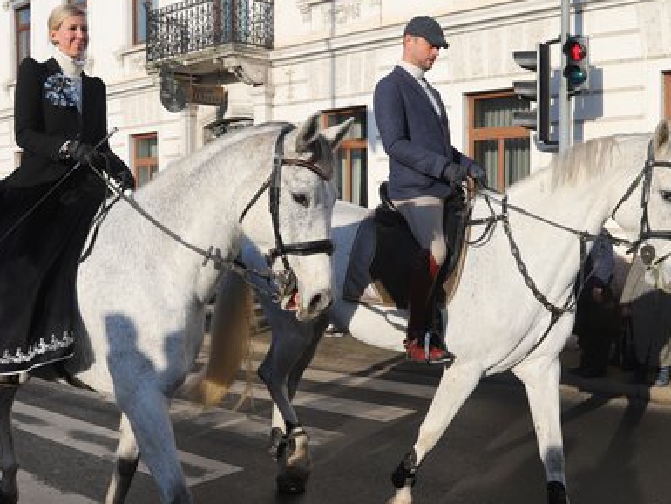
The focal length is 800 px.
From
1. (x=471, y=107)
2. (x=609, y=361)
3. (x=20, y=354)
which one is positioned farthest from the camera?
(x=471, y=107)

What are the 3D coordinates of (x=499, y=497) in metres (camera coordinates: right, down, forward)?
(1.09, 1.64, 5.26)

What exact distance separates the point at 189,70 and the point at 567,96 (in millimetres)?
10943

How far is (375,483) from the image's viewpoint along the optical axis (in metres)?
5.57

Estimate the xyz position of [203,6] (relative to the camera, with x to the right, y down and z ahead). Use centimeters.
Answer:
(-304, -564, 1870)

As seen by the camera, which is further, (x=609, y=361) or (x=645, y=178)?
(x=609, y=361)

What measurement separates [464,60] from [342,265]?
31.2 feet

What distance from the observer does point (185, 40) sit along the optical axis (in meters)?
18.6

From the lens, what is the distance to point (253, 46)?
17243mm

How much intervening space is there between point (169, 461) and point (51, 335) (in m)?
0.88

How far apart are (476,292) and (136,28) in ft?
63.2

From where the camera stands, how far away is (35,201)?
4.40 metres

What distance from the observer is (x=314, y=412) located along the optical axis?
25.4ft

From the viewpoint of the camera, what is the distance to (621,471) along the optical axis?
580 centimetres

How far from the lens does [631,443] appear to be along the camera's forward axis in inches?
260

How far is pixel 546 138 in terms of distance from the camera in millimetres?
10144

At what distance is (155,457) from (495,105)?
1152 centimetres

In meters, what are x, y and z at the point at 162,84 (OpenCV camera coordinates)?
(-4.02, -3.90, 18.95)

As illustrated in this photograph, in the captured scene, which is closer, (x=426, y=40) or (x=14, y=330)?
(x=14, y=330)

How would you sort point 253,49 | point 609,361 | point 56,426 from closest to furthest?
point 56,426 < point 609,361 < point 253,49

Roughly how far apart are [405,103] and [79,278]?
218 cm

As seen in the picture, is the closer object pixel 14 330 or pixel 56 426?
pixel 14 330

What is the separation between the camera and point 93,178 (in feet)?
14.9
